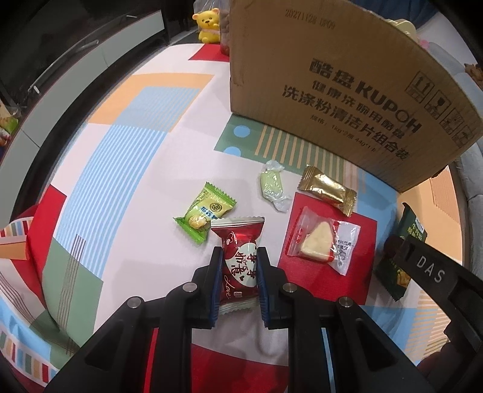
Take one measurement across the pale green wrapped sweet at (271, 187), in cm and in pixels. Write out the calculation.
Actual size ≈ 1.9 cm
Opposite edges: (260, 190), (282, 185)
Apparent size = sqrt((282 - 260)^2 + (190 - 185)^2) = 23 px
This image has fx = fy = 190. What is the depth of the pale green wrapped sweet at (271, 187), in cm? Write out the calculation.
Depth = focal length * actual size / apparent size = 190 * 1.9 / 23 = 15.7 cm
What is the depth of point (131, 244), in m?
0.143
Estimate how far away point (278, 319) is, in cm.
6.4
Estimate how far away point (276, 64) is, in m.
0.112
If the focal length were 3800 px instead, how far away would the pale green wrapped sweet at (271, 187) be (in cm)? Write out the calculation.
Depth = focal length * actual size / apparent size = 3800 * 1.9 / 23 = 313.9 cm
